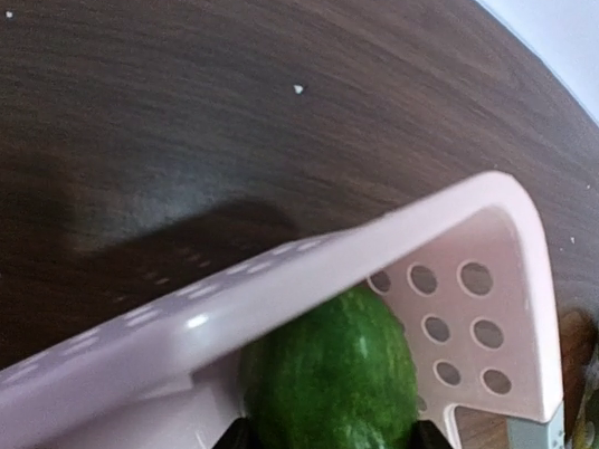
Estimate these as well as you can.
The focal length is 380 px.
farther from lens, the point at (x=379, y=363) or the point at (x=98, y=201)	The point at (x=98, y=201)
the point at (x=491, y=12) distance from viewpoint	23.2 cm
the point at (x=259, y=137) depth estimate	12.9 cm
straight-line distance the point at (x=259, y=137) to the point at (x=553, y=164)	25.6 cm
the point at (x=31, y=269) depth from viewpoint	8.9 cm
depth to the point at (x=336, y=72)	14.9 cm
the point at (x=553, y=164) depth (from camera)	25.6 cm
